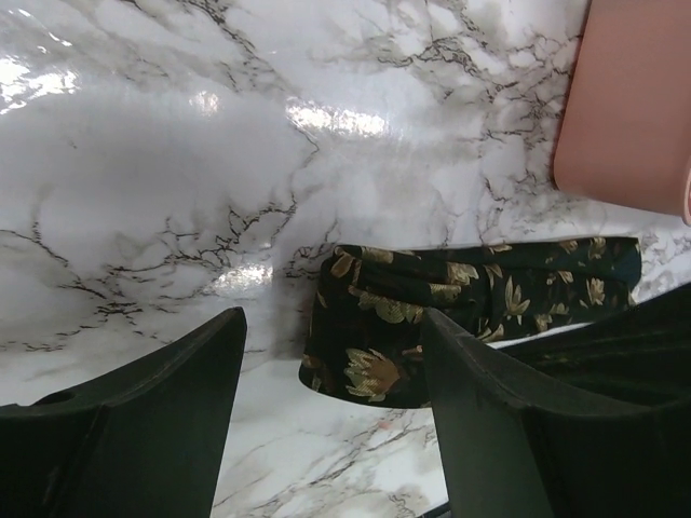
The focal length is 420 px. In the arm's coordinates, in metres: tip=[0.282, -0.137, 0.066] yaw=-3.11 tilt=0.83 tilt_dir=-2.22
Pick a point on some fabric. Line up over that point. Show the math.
Fabric: pixel (504, 291)
Spot straight below the gripper: (268, 280)
Error right in the picture ≈ 0.151 m
Error up in the picture ≈ -0.030 m
Picture right, in the arm's axes = (cos(yaw), sin(yaw)) = (cos(-3.11), sin(-3.11)) = (-1.000, -0.032)
Picture up, in the arm's axes = (-sin(yaw), cos(yaw)) = (0.032, -1.000)
Move = error right * picture right + error up * picture up = 0.151 * (-1.000, -0.032) + (-0.030) * (0.032, -1.000) = (-0.152, 0.025) m
Goal = tip + move = (0.282, -0.137) + (-0.152, 0.025) = (0.130, -0.112) m
Distance to move = sqrt((-0.152)^2 + 0.025^2) = 0.154 m
Lined up to begin with (within 0.02 m)? 0.154 >= 0.02, so no
